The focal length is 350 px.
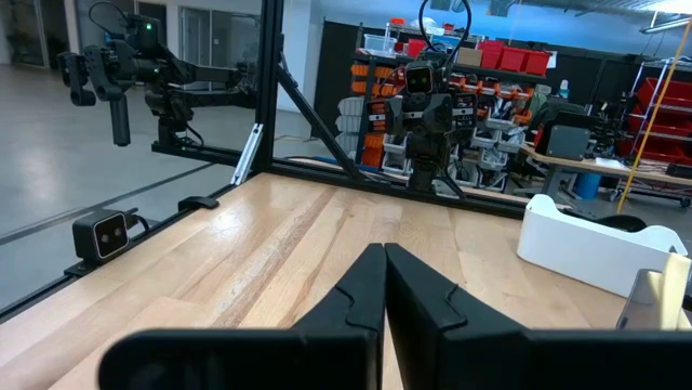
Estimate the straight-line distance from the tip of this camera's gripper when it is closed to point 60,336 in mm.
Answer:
320

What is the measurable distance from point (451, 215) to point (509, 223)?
0.377 ft

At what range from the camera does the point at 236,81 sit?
2.631 ft

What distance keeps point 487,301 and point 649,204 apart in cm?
437.1

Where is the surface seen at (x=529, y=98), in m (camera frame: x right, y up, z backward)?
(1.116, 0.608, -2.142)

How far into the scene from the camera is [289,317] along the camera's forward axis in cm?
34.6

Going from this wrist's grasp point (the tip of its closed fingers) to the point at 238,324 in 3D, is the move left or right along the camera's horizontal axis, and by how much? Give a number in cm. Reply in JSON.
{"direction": "left", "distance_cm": 11.3}

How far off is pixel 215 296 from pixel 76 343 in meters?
0.12

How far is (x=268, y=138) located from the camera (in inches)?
30.03

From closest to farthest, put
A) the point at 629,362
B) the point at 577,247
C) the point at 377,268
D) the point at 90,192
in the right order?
the point at 629,362 < the point at 377,268 < the point at 577,247 < the point at 90,192

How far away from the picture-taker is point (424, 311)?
2.58 inches

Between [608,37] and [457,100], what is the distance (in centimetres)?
440.2

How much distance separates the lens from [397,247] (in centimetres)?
10.2

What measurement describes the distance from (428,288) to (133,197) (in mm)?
2967

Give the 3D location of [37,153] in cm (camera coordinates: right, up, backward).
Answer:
(-272.3, 38.4, -304.3)

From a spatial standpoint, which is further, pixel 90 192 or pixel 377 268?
pixel 90 192

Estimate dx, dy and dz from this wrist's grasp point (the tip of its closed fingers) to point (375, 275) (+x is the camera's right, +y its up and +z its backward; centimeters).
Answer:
(-0.4, 0.0, 2.8)

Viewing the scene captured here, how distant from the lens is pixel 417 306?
0.227ft

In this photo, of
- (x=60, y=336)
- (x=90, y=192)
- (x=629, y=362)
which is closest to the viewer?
(x=629, y=362)

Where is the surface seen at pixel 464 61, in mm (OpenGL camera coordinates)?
(723, 840, -2162)

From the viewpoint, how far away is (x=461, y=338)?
0.175 ft

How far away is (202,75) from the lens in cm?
76.1

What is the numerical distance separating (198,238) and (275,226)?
112mm

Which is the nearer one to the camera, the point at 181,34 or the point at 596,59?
the point at 596,59

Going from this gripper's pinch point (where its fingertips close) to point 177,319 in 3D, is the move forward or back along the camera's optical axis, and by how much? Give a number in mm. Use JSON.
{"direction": "forward", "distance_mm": 214}

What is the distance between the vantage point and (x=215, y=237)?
47.6 cm
